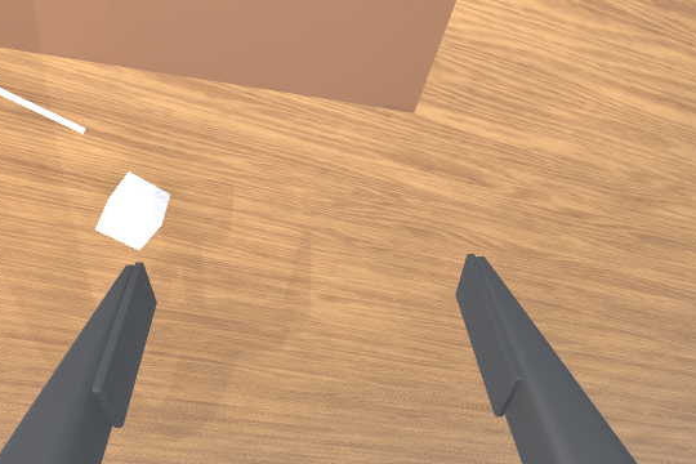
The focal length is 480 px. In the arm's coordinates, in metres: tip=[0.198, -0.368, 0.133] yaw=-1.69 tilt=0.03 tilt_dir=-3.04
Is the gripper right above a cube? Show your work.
Cube: at (134, 212)
Going straight down, the gripper lands at: (297, 30)
Gap right in the picture ≈ -0.109 m
Gap up in the picture ≈ -0.101 m
Picture right, in the arm's axes = (cos(yaw), sin(yaw)) = (cos(-1.69), sin(-1.69)) = (-0.119, -0.993)
Picture up, in the arm's axes = (-sin(yaw), cos(yaw)) = (0.993, -0.119)
Move = gap right * picture right + gap up * picture up = -0.109 * (-0.119, -0.993) + (-0.101) * (0.993, -0.119) = (-0.087, 0.120) m
Goal = tip + move = (0.198, -0.368) + (-0.087, 0.120) = (0.111, -0.248) m
Length of the move = sqrt((-0.087)^2 + 0.120^2) = 0.148 m
Lined up (within 0.02 m)? 0.148 >= 0.02, so no
